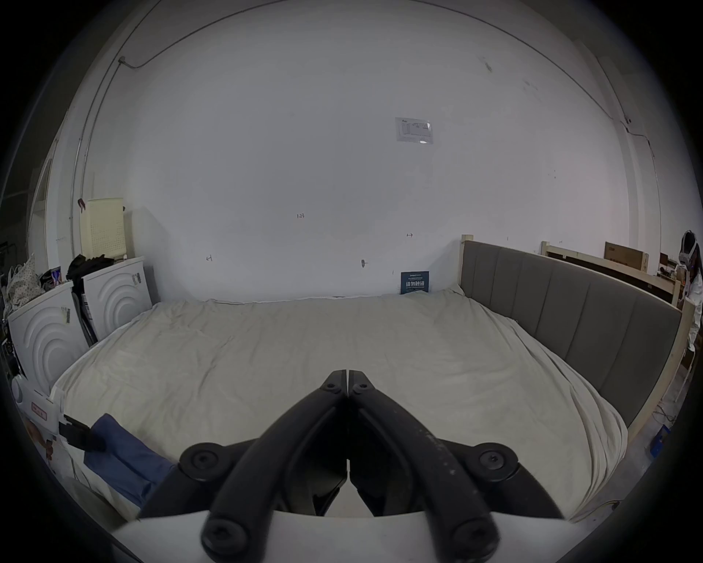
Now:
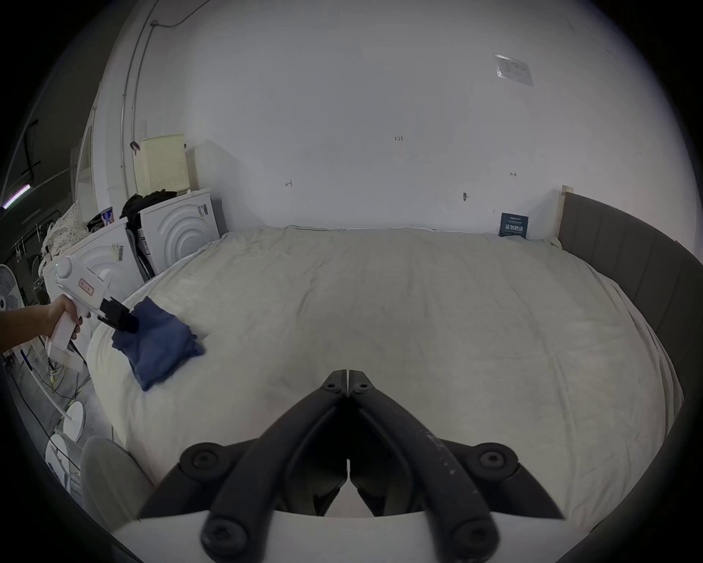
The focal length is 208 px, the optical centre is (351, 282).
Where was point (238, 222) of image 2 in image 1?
[168, 292]
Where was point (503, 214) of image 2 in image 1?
[403, 274]
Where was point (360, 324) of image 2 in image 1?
[241, 397]
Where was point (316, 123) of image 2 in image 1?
[231, 202]
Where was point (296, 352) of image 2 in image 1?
[197, 417]
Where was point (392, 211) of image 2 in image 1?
[298, 283]
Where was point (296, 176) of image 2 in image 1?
[214, 252]
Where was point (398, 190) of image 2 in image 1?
[301, 264]
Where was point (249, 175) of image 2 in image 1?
[176, 247]
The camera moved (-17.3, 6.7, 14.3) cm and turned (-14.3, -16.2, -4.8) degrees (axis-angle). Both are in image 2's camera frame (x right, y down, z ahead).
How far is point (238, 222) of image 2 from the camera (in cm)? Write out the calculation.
Match in image 1: (168, 292)
Lens distortion: too large to triangulate
Depth ≈ 132.4 cm
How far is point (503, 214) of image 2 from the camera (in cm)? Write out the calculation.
Match in image 1: (403, 274)
Lens distortion: too large to triangulate
Depth ≈ 86.7 cm
